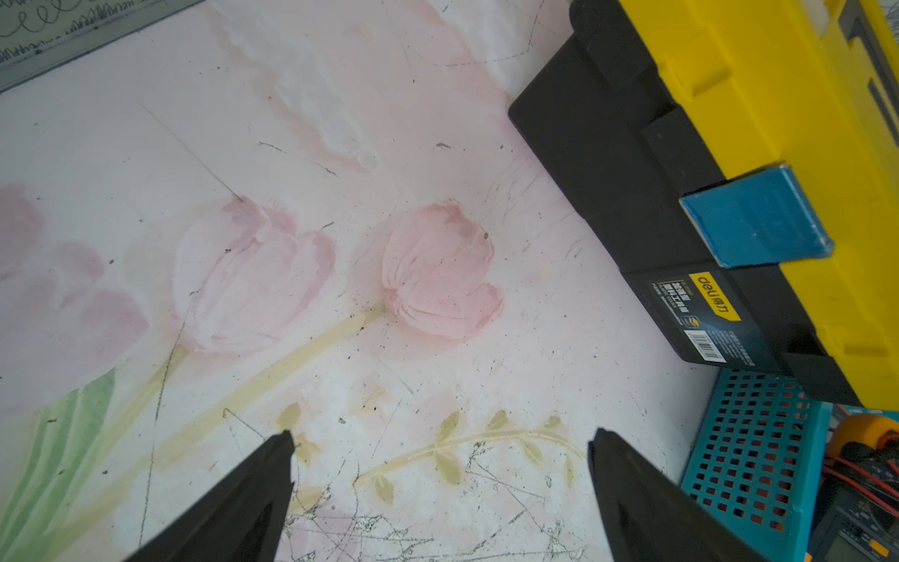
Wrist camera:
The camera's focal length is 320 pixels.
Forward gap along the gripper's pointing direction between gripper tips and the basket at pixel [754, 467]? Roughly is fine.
12 cm.
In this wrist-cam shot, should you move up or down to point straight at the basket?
Down.
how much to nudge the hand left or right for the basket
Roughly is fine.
Right: 28 cm.
